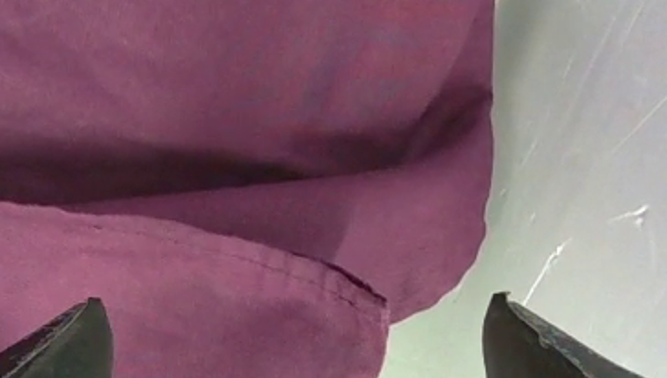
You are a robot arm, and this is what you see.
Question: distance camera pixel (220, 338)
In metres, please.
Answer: About 0.204 metres.

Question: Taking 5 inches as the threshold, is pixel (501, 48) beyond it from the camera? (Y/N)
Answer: Y

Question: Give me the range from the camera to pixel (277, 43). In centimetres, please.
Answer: It's 22.3 centimetres away.

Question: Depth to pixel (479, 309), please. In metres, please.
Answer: The camera is 0.289 metres from pixel (479, 309).

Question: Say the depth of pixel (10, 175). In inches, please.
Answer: Looks like 8.2 inches.

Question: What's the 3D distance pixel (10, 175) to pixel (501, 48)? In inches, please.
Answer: About 6.9 inches, straight-line.

